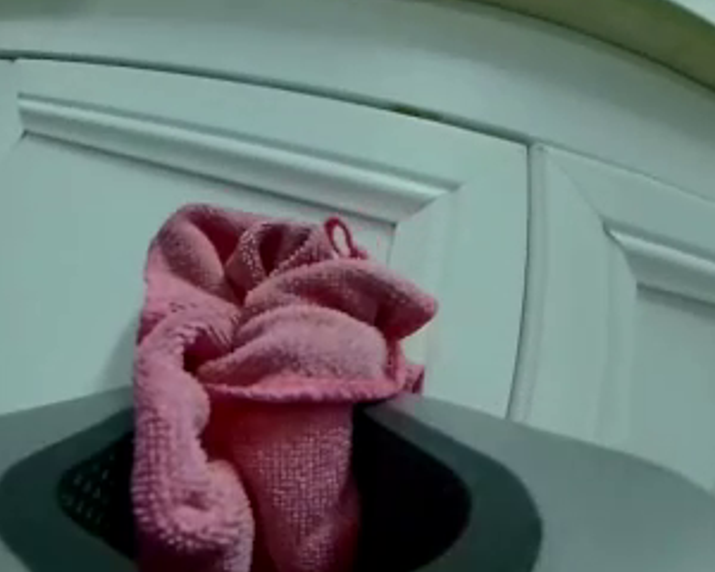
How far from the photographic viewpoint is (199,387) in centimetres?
7.6

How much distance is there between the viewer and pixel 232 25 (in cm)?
14.3

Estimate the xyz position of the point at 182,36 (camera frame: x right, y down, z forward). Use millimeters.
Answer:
(-85, -126, 139)

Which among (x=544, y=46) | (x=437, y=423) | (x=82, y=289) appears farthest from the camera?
(x=544, y=46)

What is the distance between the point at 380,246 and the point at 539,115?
0.326 feet

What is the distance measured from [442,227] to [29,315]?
6.45 inches

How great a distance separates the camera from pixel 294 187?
0.13 m

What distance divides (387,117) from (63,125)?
15.5cm

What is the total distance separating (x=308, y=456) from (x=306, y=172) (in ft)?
0.31

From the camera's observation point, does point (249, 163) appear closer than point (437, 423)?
No

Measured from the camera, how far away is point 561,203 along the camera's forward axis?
14.0cm

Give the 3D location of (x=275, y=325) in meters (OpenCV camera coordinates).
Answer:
(-0.020, 0.010, 0.089)

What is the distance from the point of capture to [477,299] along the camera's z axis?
12.9cm

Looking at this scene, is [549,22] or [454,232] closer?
[454,232]

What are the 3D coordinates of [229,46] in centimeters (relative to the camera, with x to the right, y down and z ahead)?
(-5.8, -11.5, 14.0)

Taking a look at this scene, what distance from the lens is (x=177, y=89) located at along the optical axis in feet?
0.43

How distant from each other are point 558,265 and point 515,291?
0.02 meters

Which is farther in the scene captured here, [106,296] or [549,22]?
[549,22]

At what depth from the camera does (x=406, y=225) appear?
0.13 meters

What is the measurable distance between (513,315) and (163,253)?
11.9cm

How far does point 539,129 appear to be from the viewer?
5.81 inches

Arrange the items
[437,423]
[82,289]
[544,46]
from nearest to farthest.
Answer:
[437,423], [82,289], [544,46]

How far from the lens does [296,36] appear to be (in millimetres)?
145
